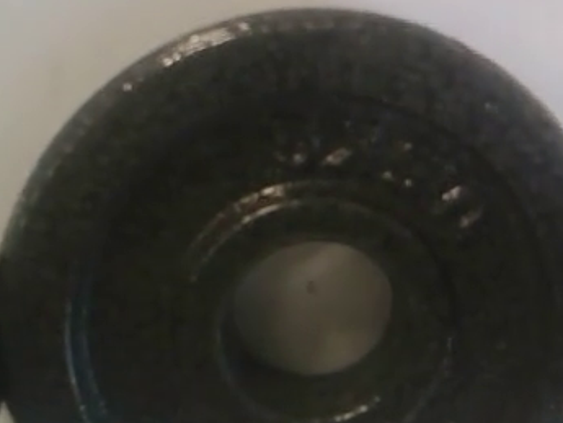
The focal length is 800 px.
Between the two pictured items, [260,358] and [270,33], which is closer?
[270,33]

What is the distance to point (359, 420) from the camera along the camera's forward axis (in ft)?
0.36

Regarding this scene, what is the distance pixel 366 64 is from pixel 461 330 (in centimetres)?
3.8

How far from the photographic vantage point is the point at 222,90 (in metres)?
0.10

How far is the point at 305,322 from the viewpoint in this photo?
0.12 metres

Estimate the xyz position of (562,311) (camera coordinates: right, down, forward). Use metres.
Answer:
(0.036, 0.013, 0.105)

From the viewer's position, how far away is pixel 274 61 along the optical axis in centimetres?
9.4

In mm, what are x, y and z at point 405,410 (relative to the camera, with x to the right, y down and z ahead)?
(16, 26, 109)

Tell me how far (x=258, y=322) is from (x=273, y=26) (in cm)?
4.7

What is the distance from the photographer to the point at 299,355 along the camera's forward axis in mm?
121

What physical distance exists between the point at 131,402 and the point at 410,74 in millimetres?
54

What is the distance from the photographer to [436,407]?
109 millimetres

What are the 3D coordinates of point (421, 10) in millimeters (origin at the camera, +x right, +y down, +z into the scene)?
(21, -30, 117)

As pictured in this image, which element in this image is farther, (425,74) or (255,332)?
(255,332)

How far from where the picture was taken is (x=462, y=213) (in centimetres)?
10.2

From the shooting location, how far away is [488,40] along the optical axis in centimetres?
11.8

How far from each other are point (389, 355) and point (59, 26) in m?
0.07

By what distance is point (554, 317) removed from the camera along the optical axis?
0.346 ft
